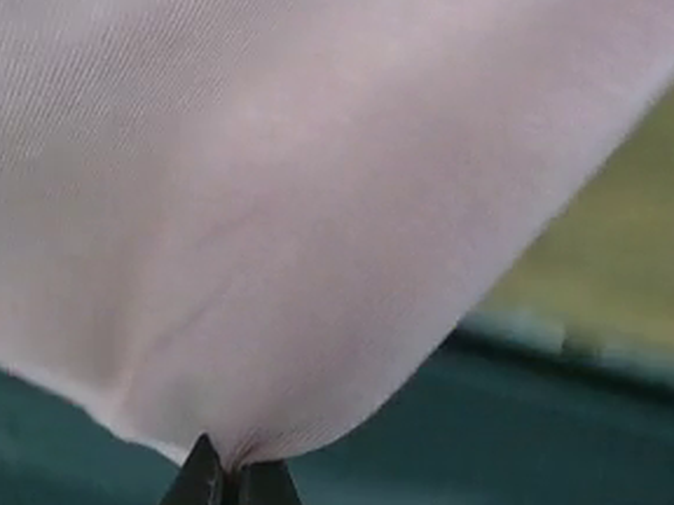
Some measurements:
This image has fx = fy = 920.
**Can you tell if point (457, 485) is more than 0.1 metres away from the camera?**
Yep.

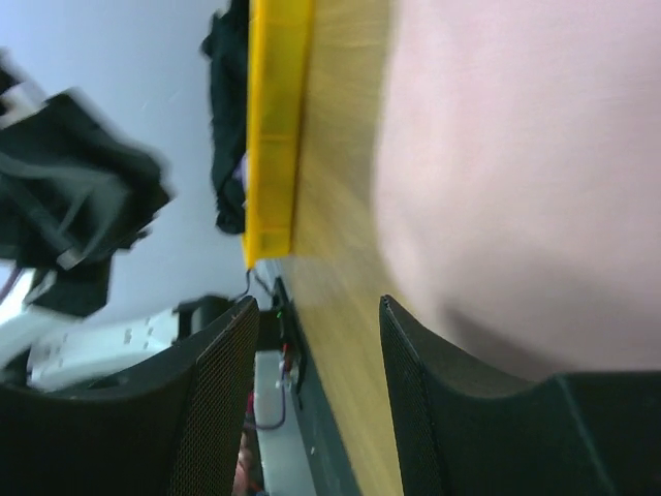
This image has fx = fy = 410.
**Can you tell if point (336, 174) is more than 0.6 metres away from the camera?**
Nope.

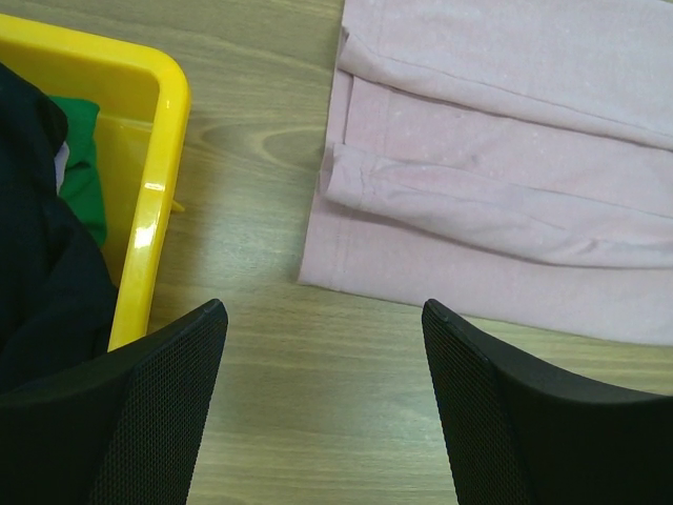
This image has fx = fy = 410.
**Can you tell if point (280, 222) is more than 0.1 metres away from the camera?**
Yep.

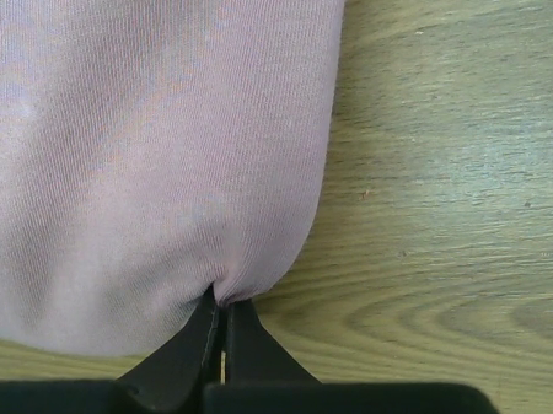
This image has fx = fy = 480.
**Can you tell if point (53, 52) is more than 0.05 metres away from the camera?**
Yep.

